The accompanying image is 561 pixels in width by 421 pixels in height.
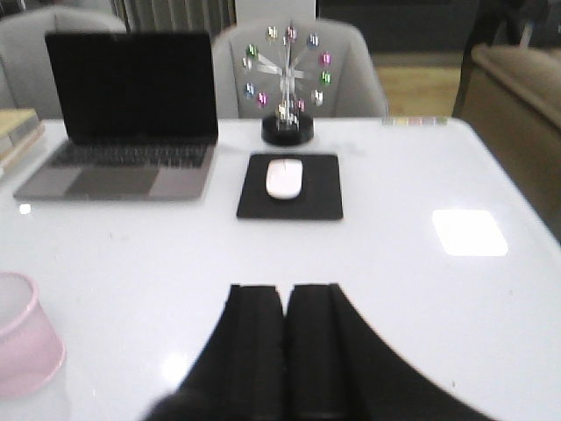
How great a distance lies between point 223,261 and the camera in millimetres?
598

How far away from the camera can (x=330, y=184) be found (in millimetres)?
745

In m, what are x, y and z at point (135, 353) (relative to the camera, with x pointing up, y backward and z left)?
(-0.170, -0.483, 0.158)

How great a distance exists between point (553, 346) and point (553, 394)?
63mm

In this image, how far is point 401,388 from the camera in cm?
7.7

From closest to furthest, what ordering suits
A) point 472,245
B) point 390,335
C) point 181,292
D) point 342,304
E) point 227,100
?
point 342,304 < point 390,335 < point 181,292 < point 472,245 < point 227,100

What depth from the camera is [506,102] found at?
1408mm

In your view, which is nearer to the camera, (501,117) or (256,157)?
(256,157)

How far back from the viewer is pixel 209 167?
2.586 feet

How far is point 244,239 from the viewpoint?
0.636 metres

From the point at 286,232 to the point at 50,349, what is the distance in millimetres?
333

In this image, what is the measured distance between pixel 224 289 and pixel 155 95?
0.436 meters

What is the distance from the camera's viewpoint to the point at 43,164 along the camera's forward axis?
0.807 m

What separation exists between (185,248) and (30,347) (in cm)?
24.4

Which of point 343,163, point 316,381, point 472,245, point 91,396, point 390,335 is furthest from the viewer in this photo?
point 343,163

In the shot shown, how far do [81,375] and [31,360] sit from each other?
0.062 meters

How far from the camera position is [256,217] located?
0.675 m

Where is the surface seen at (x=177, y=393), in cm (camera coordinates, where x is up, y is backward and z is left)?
(-3.4, -7.7, 1.8)

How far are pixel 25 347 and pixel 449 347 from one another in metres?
0.431

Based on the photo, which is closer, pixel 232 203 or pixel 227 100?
pixel 232 203

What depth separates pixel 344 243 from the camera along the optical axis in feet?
2.048

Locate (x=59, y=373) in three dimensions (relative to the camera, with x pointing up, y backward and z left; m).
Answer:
(-0.183, -0.461, 0.231)

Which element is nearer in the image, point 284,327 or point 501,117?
point 284,327
